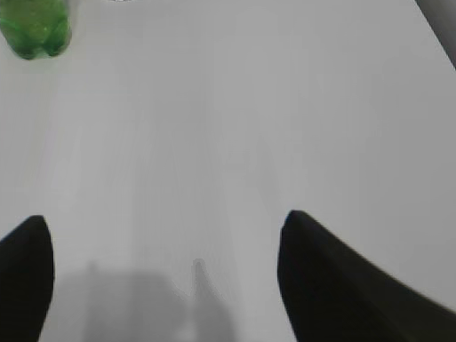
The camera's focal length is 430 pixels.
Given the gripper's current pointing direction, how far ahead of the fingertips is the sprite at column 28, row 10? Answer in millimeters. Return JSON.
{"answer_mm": 270}
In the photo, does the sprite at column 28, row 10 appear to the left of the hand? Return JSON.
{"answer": true}
